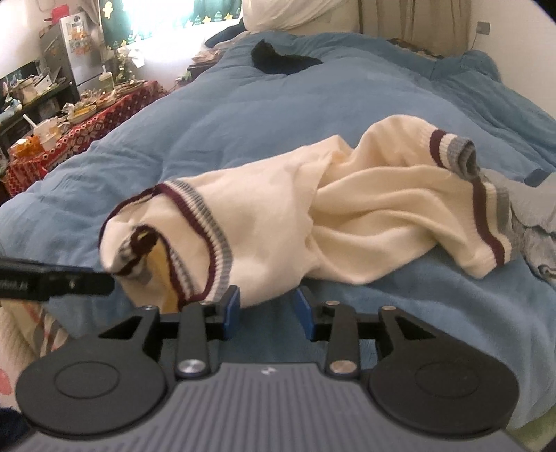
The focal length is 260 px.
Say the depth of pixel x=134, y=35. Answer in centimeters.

around 165.8 cm

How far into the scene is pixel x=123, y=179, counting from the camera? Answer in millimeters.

around 371 mm

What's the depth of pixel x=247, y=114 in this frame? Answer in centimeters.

around 51.3 cm

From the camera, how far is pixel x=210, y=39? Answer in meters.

around 1.562 m

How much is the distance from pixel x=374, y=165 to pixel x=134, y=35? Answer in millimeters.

around 2684 mm

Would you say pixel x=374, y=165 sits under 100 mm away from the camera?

no

